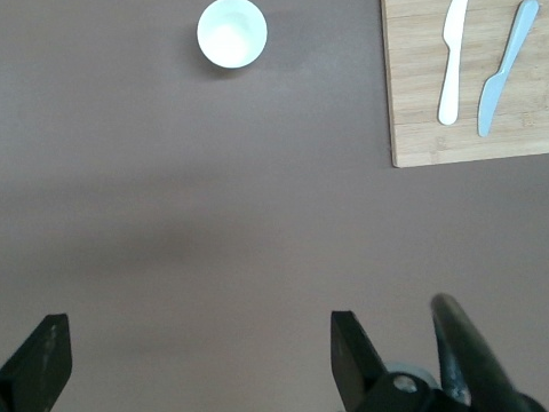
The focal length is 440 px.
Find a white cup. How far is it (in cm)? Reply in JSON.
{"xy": [232, 26], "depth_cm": 52.5}
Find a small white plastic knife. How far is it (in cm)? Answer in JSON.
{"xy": [456, 13], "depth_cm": 53.7}
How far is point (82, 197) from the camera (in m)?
0.589
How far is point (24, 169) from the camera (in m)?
0.588
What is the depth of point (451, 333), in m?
0.121
